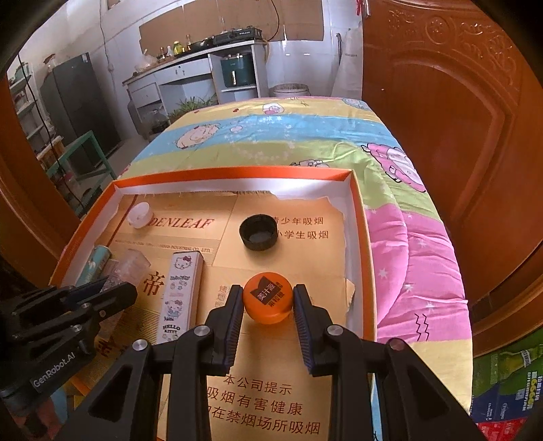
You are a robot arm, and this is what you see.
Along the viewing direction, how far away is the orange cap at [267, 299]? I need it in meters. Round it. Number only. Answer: 0.11
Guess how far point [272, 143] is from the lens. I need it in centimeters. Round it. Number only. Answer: 28
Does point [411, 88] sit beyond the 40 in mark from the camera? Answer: no
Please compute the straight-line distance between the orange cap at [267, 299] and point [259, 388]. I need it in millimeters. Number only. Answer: 56
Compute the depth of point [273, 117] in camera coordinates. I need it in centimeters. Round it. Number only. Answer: 34
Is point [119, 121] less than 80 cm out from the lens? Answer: no
